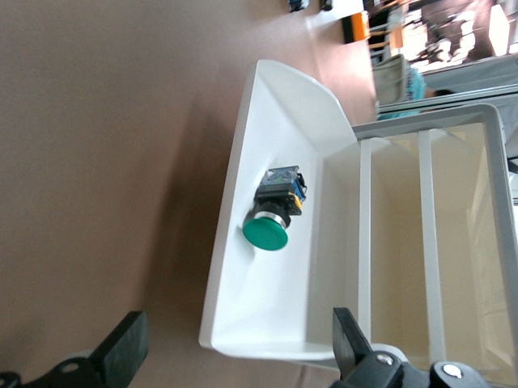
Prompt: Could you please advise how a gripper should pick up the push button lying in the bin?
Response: Grip its body gently from the sides.

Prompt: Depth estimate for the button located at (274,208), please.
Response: 264 millimeters

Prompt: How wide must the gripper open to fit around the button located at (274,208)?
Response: 43 millimeters

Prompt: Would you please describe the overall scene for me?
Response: A white open bin holding a green push button sits on a brown surface, beside a grey-rimmed container with cream-coloured compartments. Two black gripper fingers reach in from the bottom edge, and a cluttered background is visible at the upper right.

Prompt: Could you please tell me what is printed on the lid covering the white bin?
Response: The white bin has no lid on it; it is open at the top.

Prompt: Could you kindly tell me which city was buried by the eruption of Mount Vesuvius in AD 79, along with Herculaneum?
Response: Pompeii was buried by that eruption.

